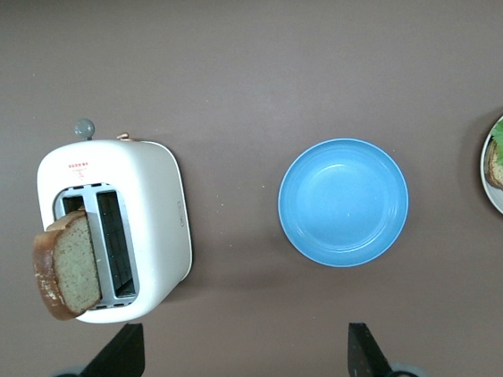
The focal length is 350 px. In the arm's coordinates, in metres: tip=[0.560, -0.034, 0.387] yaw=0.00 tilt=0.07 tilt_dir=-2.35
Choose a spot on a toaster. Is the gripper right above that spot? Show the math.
Toaster: at (159, 223)
Going straight down, the gripper lands at: (275, 203)
Error right in the picture ≈ -0.141 m
Error up in the picture ≈ -0.004 m
Picture right, in the arm's axes = (cos(yaw), sin(yaw)) = (cos(0.00), sin(0.00)) = (1.000, 0.000)
Picture up, in the arm's axes = (-sin(yaw), cos(yaw)) = (0.000, 1.000)
Move = error right × picture right + error up × picture up = -0.141 × (1.000, 0.000) + (-0.004) × (0.000, 1.000) = (-0.141, -0.004) m
Goal = tip + move = (0.560, -0.034) + (-0.141, -0.004) = (0.419, -0.038) m
Distance to move = √((-0.141)² + (-0.004)²) = 0.141 m
Lined up (within 0.02 m)? 0.141 ≥ 0.02, so no
